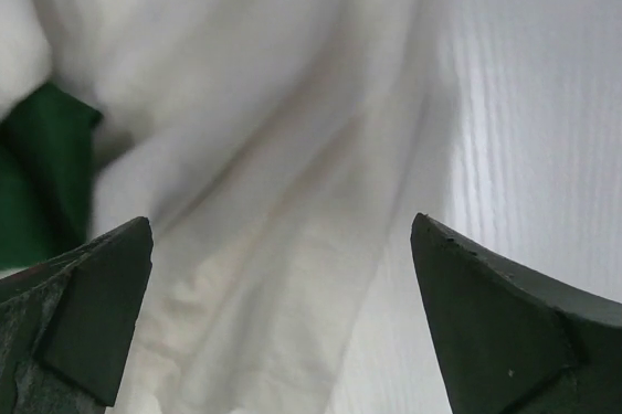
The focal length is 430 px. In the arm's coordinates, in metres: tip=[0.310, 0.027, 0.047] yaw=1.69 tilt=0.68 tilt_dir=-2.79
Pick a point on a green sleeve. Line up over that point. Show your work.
Green sleeve: pixel (18, 184)
Going straight down, the gripper lands at: (298, 198)
Gap right in the image ~ -0.092 m
Gap up in the image ~ 0.012 m
Image right, in the arm's axes = (cos(yaw), sin(yaw)) = (cos(1.69), sin(1.69)) = (-0.119, 0.993)
Image up, in the arm's axes = (-sin(yaw), cos(yaw)) = (-0.993, -0.119)
Move = gap right * image right + gap up * image up = -0.092 * (-0.119, 0.993) + 0.012 * (-0.993, -0.119) = (-0.001, -0.093) m
New position = tip + move = (0.310, 0.027) + (-0.001, -0.093) = (0.309, -0.066) m
Distance to move = sqrt((-0.001)**2 + (-0.093)**2) = 0.093 m
Lined up before the move (within 0.02 m)? 0.093 >= 0.02, so no
